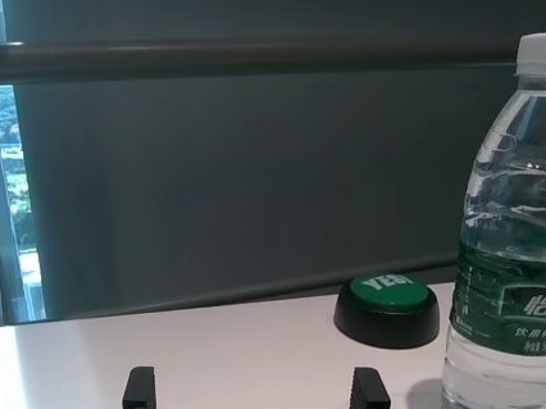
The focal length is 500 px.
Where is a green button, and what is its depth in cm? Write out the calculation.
Position in the image: (390, 291)
Edge pixels: (353, 292), (427, 292)
Apparent size = 427 - 353 = 74 px
Physical size ≈ 5.9 cm
Depth = focal length × physical size / apparent size = 500 × 5.9 / 74 = 39.9 cm
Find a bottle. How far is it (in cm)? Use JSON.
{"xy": [532, 210], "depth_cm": 23.9}
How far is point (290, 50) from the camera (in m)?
0.63
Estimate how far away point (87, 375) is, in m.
0.37
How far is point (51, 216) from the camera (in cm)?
85.1
